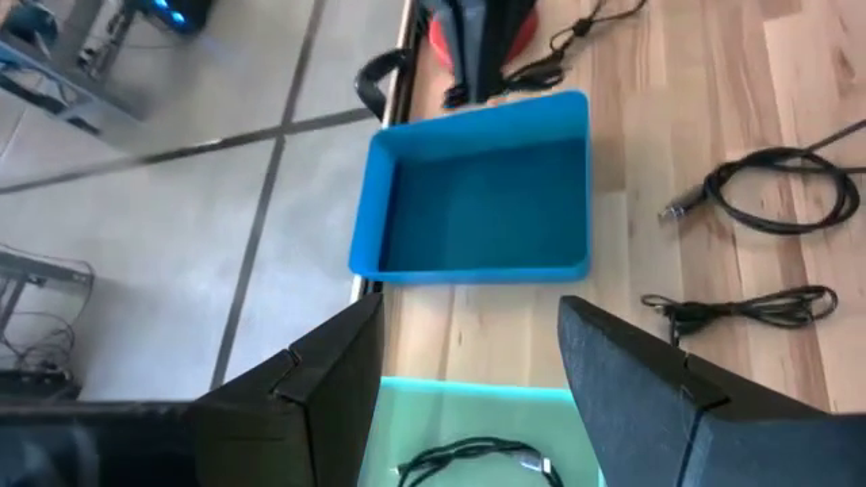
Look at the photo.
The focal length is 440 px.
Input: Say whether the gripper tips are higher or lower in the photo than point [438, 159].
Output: lower
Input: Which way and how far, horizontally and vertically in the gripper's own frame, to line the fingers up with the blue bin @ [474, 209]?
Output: 3.3 centimeters to the right, 7.7 centimeters down
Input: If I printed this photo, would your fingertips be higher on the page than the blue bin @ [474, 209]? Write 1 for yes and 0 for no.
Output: 0
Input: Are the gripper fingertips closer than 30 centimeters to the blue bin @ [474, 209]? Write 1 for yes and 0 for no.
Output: 0
